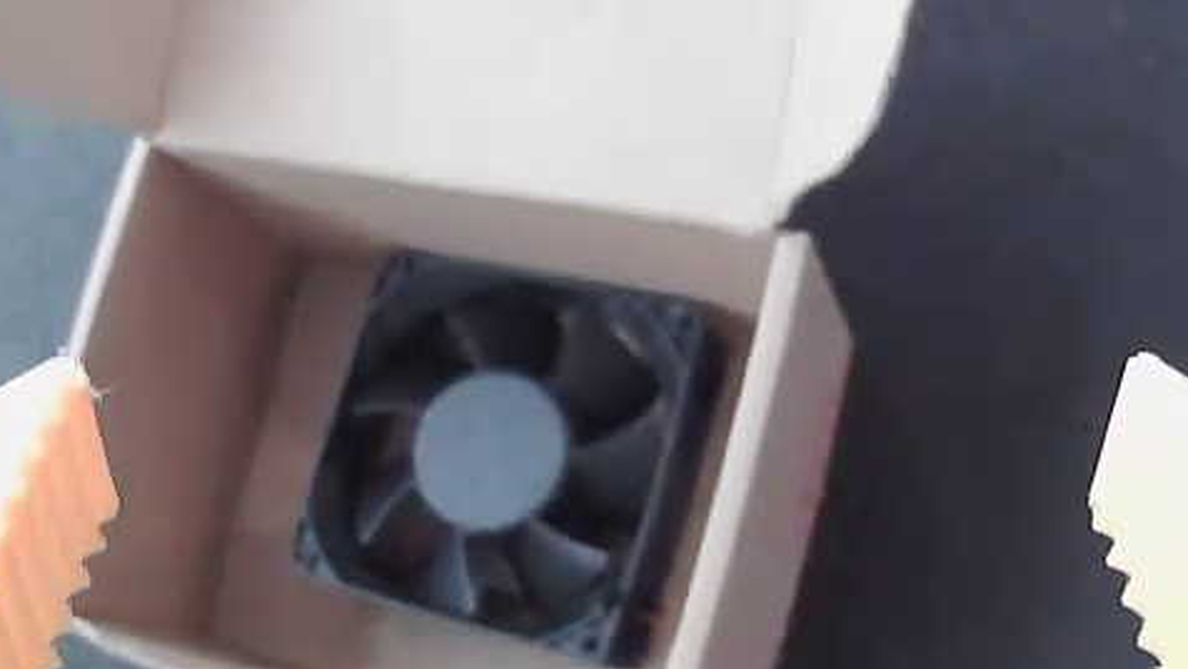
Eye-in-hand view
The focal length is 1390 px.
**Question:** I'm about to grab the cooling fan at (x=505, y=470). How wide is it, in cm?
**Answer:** Approximately 9.5 centimetres.

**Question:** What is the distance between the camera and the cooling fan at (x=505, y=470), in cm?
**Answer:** It's 33.8 centimetres away.

